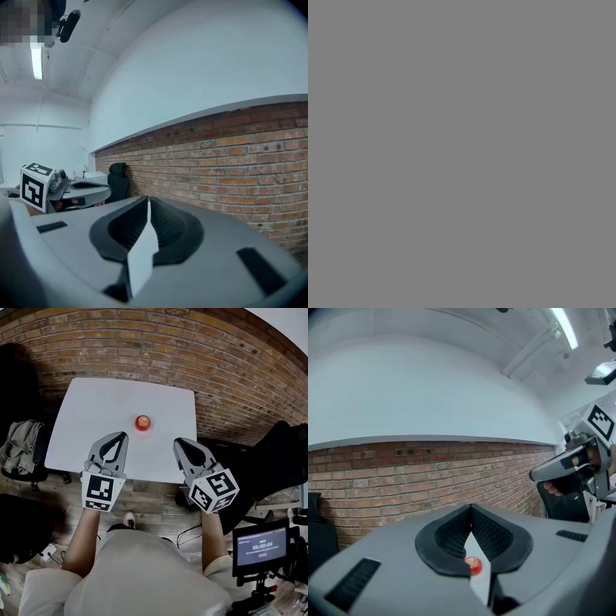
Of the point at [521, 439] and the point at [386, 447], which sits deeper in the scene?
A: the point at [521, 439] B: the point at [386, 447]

A

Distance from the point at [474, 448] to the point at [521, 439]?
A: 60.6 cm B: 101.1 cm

A

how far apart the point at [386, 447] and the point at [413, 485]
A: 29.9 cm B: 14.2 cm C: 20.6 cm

A

